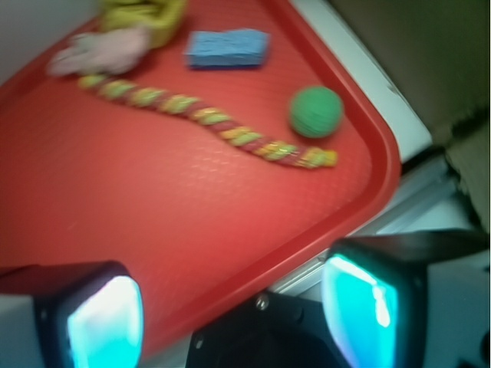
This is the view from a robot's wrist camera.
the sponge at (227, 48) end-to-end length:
2.9 inches
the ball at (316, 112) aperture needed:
1.7 inches
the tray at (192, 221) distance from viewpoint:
8.6 inches
